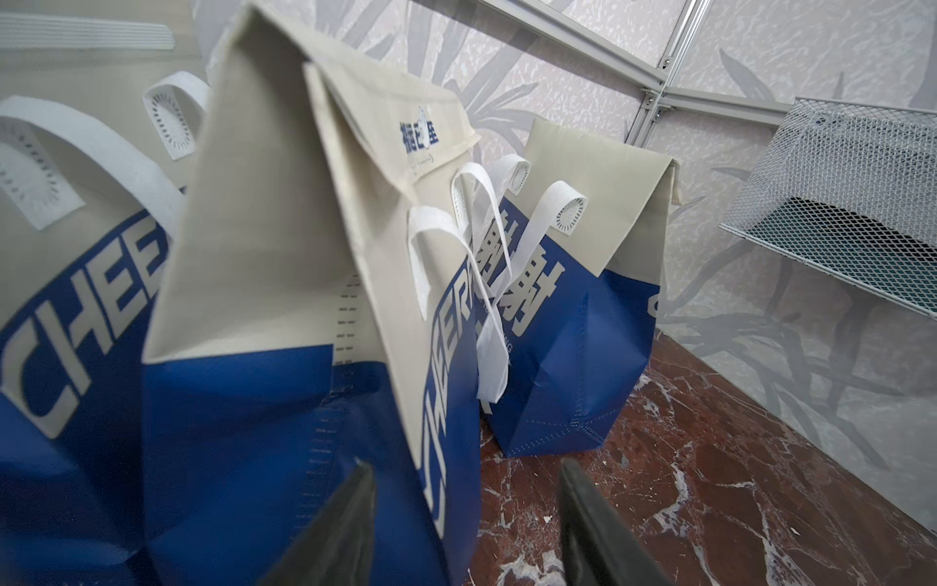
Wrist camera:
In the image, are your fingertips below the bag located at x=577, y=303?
yes
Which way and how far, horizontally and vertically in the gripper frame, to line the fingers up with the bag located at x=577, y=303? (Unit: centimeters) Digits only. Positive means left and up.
(-8.0, -2.5)
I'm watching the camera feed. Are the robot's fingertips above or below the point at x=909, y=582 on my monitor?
above
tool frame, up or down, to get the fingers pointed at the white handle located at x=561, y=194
up
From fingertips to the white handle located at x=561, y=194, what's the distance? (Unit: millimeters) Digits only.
201
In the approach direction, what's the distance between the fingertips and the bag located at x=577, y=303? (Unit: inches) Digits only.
5.7
